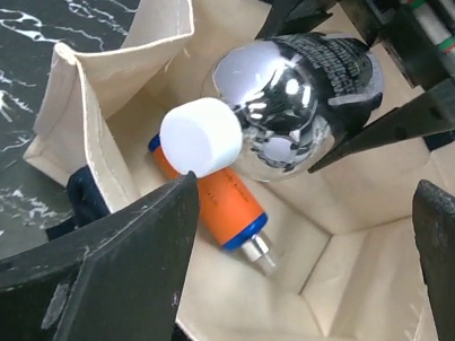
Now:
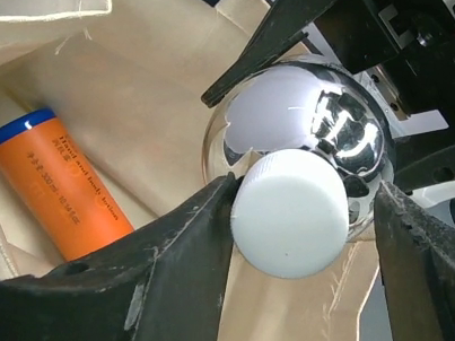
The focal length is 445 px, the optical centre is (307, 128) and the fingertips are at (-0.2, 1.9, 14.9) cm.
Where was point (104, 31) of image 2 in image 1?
[213, 48]
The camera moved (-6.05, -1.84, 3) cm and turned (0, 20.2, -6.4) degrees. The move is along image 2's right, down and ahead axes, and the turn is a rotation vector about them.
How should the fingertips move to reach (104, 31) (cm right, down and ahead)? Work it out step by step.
In image 1: (213, 48)
Lens distortion: small
Without the rotation = (213, 48) rotated by (0, -20.2, 6.4) degrees = (40, 15)
Shift in x = 40 − 104 = -64 px
Pixels from centre = 40 − 307 = -267 px
Depth = (focal length × move right − pixels from centre × move ahead) ÷ shift = (445 × (-6.05) − (-267) × 3) ÷ (-64) = (-2692.25 − (-801)) ÷ (-64) = -1891.25 ÷ (-64) = 29.6 cm
Right of the camera ≈ -13.6 cm
Down from the camera ≈ -6.5 cm
Offset = (right, down, depth) − fingertips = (-13.6, -6.5, 29.6) − (-0.2, 1.9, 14.9) = (-13.4, -8.4, 14.7) cm
Between the fingers? no
